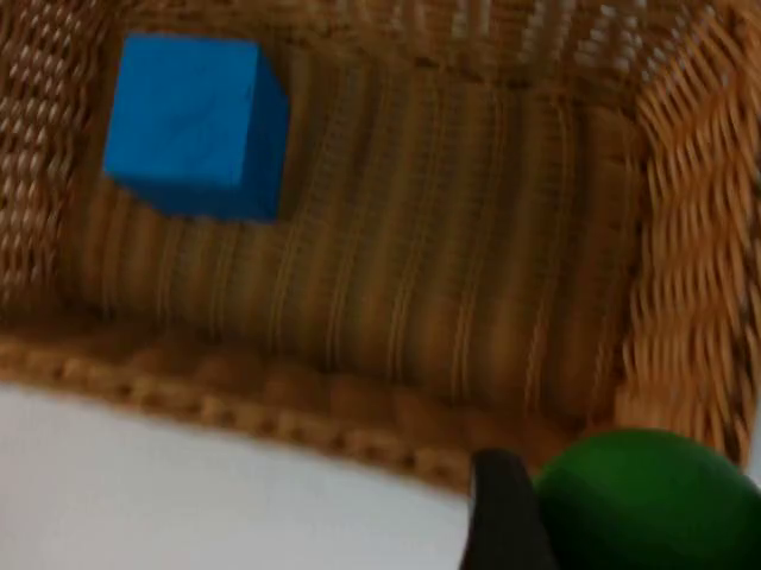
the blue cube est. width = 6.9 centimeters
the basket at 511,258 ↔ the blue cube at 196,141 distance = 12.8 centimeters
